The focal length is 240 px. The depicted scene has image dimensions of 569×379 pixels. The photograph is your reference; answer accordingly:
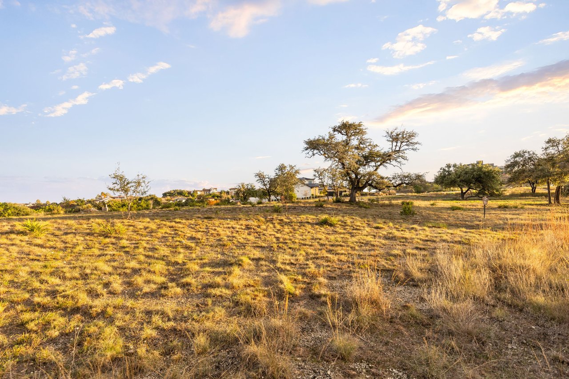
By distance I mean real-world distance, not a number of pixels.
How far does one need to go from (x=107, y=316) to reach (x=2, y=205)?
33.1 m

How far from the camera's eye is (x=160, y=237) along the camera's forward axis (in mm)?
12594

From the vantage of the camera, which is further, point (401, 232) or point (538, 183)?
point (538, 183)

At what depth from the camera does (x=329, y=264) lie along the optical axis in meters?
8.51

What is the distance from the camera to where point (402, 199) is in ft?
128

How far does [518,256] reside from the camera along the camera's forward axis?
694cm

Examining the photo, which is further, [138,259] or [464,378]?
[138,259]

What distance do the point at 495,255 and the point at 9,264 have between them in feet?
53.1

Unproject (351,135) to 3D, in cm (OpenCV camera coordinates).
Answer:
(782, -629, 2816)

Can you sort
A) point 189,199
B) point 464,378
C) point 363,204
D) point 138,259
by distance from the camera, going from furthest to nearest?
point 189,199, point 363,204, point 138,259, point 464,378

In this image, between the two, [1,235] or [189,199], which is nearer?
[1,235]

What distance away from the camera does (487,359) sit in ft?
11.8

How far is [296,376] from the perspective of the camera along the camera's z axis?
335cm

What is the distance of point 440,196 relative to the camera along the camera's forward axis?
1864 inches

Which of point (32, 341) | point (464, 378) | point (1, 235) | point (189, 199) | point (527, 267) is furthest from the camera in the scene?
point (189, 199)

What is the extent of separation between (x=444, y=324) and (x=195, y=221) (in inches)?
597

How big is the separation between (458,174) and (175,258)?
46.3 meters

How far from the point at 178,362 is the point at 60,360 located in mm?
1865

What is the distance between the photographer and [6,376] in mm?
3408

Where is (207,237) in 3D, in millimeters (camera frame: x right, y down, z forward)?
(-4099, 2552, 12797)

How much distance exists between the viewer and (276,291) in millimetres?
6293

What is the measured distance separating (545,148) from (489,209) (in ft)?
43.3

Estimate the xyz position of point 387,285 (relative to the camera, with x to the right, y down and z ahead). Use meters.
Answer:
(2.79, 2.62, 6.54)
